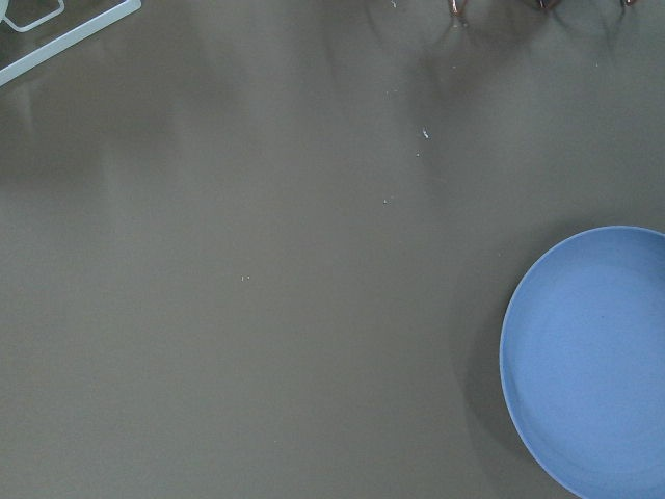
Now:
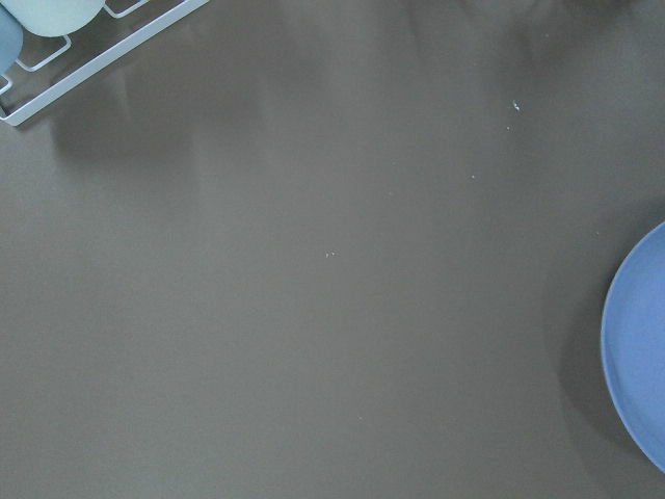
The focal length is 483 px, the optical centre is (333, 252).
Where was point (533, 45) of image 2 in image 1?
[441, 75]
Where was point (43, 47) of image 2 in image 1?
out of view
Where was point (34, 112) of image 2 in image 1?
out of view
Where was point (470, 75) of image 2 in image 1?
[382, 102]
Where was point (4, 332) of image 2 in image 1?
out of view
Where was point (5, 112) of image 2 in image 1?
out of view
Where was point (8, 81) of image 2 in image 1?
out of view
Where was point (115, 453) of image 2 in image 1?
out of view
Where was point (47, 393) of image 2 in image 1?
out of view
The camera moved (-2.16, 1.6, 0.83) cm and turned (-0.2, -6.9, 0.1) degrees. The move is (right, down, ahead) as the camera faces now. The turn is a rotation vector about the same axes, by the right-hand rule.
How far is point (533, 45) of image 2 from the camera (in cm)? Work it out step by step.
Match in image 1: (441, 75)
Lens distortion: small
Corrected for the turn = (441, 75) rotated by (0.2, 6.9, -0.1) degrees = (504, 67)
Shift in x = 504 − 533 = -29 px
Pixels from centre = 504 − 333 = 171 px
Depth = (focal length × move right − pixels from centre × move ahead) ÷ shift = (483 × (-2.16) − 171 × 0.83) ÷ (-29) = (-1043.28 − 141.93) ÷ (-29) = -1185.21 ÷ (-29) = 40.9 cm
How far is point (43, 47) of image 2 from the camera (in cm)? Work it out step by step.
Match in image 1: out of view, so can't triangulate
Depth by eye ≈ 41.5 cm
